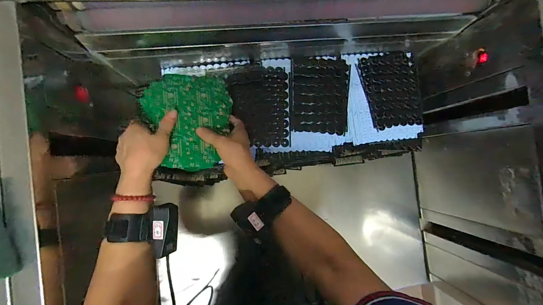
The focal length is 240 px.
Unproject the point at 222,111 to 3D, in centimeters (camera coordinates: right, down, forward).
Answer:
(-9.1, -7.7, 45.1)

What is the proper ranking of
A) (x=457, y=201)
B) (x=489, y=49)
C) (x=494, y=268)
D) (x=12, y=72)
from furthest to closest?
(x=457, y=201) → (x=494, y=268) → (x=489, y=49) → (x=12, y=72)

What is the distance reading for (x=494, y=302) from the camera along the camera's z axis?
52.9 cm

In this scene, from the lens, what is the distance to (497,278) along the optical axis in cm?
50.3

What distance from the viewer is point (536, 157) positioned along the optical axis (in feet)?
1.29

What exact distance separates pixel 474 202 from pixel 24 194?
77.6 cm

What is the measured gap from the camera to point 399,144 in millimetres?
585

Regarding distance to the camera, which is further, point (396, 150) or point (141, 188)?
point (396, 150)

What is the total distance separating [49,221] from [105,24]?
28.5 centimetres

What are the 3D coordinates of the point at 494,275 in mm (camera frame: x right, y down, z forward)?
(466, 257, 508)

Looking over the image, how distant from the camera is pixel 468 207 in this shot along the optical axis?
55.5 centimetres

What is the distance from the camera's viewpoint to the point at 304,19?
451 millimetres

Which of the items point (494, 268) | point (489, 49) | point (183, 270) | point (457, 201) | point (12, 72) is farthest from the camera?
point (183, 270)

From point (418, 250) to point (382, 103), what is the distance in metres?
0.47

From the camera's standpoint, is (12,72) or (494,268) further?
(494,268)

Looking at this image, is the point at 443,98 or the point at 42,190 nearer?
the point at 42,190

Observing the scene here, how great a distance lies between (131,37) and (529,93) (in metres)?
0.67

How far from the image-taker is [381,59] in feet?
1.81

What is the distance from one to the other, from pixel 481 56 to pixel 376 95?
0.19 meters

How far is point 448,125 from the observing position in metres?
0.58

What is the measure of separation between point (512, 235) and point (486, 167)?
0.13 metres

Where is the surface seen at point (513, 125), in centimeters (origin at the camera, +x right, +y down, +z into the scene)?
(41.8, -4.7, 42.0)

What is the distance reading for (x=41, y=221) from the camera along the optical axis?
28.4 cm
